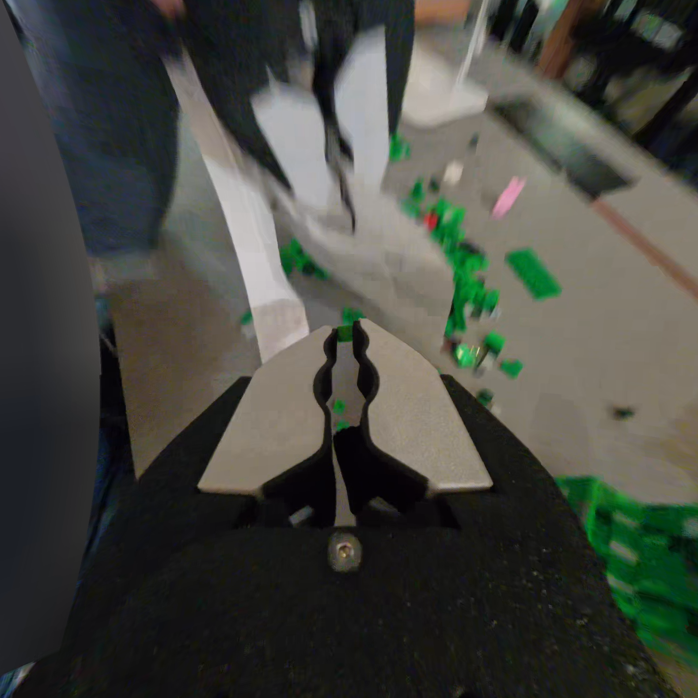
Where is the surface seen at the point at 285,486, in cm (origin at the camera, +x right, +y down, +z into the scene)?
(-1.4, 3.1, 6.6)

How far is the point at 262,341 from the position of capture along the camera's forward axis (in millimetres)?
168

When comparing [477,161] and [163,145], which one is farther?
[477,161]

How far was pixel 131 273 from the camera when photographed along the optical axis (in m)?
0.28

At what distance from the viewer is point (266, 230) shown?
6.50 inches

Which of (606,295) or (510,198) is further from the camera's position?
(510,198)

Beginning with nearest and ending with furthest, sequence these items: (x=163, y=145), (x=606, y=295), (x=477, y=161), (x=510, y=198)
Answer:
1. (x=163, y=145)
2. (x=606, y=295)
3. (x=510, y=198)
4. (x=477, y=161)

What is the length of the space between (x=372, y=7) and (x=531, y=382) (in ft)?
0.91

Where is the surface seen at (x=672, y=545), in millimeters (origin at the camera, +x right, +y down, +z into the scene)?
(175, 106, 159)

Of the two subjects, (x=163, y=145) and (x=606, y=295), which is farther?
(x=606, y=295)

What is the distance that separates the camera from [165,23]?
0.485 feet

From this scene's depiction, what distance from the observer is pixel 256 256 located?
16.0 centimetres

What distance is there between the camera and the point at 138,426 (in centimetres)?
22.5

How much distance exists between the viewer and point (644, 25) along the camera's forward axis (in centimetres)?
145.8

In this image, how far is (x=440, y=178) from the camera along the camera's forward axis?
15.54 inches

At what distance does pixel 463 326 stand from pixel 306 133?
0.21 metres

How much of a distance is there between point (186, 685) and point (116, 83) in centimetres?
25.4

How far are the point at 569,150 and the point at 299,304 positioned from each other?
543 millimetres

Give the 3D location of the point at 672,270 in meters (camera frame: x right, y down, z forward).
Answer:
(0.391, -0.095, 0.354)

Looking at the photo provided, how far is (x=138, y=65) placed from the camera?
0.16 metres

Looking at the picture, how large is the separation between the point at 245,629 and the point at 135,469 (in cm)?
22.3

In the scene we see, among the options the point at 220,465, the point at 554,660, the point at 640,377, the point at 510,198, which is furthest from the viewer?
the point at 510,198

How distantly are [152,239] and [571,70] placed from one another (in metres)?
3.26
